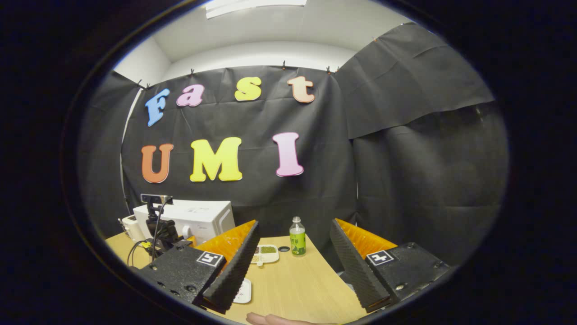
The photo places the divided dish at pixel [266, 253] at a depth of 503 mm.
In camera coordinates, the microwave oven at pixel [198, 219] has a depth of 360 mm.
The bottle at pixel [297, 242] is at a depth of 478 mm.
